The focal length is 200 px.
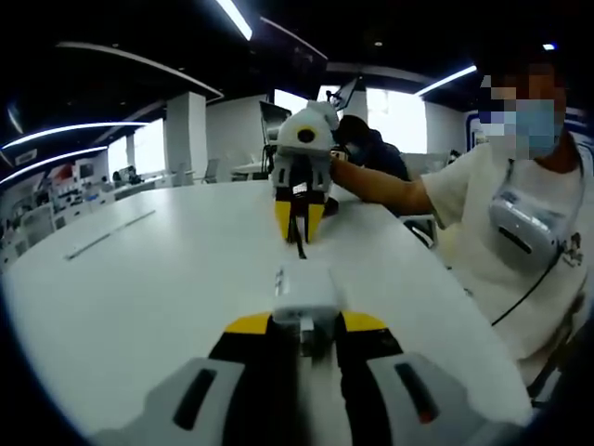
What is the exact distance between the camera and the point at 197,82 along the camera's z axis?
281.3 cm

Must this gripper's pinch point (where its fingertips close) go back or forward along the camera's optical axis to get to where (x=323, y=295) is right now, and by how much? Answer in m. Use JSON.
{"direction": "back", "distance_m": 0.024}

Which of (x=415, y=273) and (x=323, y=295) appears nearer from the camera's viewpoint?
(x=323, y=295)

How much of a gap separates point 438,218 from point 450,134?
5.714 metres

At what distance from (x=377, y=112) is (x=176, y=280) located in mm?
5088

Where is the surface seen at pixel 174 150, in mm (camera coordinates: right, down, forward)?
(-2822, -1574, 3475)

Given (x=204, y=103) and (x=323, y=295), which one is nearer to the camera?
(x=323, y=295)

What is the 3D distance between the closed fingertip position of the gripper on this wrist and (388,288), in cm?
8.0

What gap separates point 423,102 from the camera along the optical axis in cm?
367.0

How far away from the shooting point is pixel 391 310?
0.122 m

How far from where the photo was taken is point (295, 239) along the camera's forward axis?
0.794ft

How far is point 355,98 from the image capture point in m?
3.954

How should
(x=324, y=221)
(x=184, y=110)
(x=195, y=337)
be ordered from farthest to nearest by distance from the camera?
(x=184, y=110) → (x=324, y=221) → (x=195, y=337)

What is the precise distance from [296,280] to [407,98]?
5.524 m

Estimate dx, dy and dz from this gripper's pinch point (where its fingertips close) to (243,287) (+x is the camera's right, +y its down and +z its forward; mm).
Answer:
(-47, 6, 33)

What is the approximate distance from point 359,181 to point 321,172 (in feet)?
0.500

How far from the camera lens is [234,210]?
15.31 inches

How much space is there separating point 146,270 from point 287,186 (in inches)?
8.27

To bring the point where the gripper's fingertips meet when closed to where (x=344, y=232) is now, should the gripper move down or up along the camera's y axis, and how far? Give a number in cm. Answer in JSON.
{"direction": "up", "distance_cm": 3.5}

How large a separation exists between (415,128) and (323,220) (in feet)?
17.140

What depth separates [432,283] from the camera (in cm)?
14.2

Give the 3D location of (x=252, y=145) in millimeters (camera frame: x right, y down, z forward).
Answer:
(-1197, -1908, 4530)

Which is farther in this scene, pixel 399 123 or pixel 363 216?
pixel 399 123

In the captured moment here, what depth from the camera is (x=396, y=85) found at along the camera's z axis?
11.306ft

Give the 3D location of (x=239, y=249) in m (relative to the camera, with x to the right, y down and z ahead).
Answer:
(-0.073, 0.033, 0.225)

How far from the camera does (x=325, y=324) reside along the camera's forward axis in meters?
0.095

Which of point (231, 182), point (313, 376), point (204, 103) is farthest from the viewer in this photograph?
point (204, 103)
